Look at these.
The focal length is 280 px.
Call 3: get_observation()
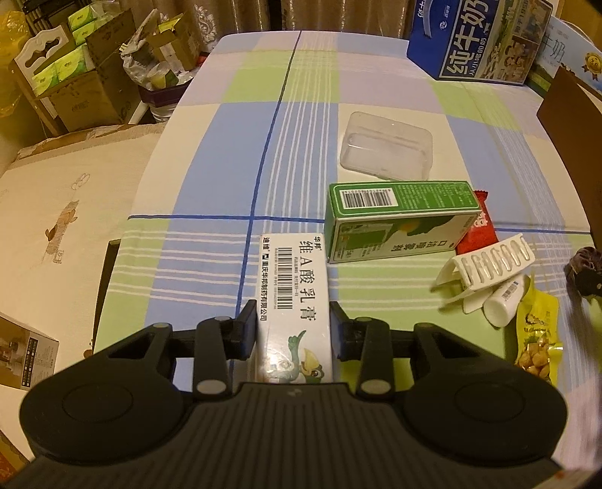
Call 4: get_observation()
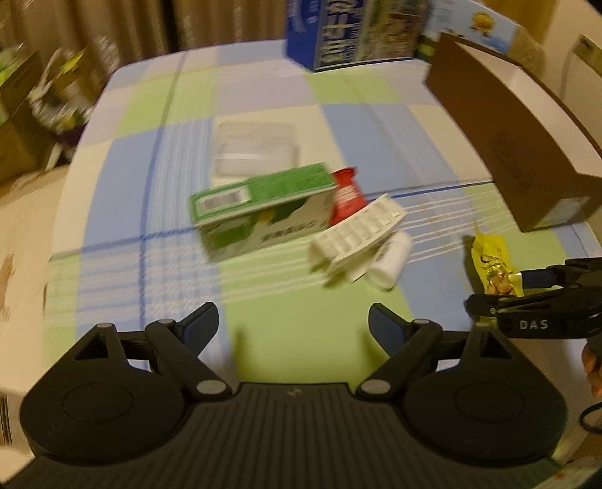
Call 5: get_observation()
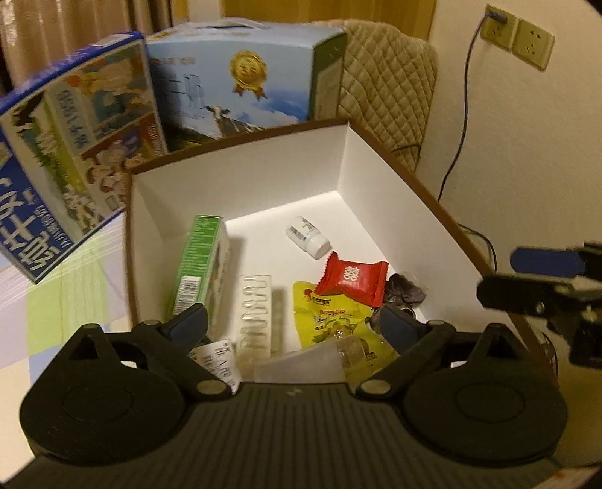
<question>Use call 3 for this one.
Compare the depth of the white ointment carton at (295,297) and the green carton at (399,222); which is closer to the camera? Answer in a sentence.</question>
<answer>Between the white ointment carton at (295,297) and the green carton at (399,222), the one closer to the camera is the white ointment carton.</answer>
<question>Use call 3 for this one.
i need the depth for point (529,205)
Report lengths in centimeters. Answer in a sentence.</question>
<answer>Point (529,205) appears at a camera distance of 23.6 cm.</answer>
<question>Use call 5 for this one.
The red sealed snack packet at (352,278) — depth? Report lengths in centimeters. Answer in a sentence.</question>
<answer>The red sealed snack packet at (352,278) has a depth from the camera of 26.9 cm.</answer>
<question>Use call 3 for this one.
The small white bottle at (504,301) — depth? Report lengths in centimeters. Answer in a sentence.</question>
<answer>From the look of it, the small white bottle at (504,301) is 16.3 cm from the camera.</answer>
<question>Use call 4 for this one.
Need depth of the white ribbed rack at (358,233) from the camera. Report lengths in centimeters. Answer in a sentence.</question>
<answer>The image puts the white ribbed rack at (358,233) at a depth of 20.9 cm.</answer>
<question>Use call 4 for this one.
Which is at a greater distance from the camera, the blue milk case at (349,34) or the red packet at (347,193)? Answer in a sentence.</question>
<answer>Out of the blue milk case at (349,34) and the red packet at (347,193), the one further from the camera is the blue milk case.</answer>
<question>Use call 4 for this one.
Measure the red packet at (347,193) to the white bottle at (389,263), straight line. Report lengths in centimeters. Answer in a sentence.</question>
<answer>The red packet at (347,193) and the white bottle at (389,263) are 7.7 cm apart.</answer>
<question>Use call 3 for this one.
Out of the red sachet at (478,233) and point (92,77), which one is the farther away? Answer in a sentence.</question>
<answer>Seen from the camera, of the red sachet at (478,233) and point (92,77) the further one is point (92,77).</answer>
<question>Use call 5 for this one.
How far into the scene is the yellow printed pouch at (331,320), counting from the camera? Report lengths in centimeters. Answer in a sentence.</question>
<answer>Along the camera's viewing axis, the yellow printed pouch at (331,320) is 26.1 cm out.</answer>
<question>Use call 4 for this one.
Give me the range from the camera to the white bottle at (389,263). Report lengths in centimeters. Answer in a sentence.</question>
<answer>From the lens, the white bottle at (389,263) is about 21.4 cm away.</answer>
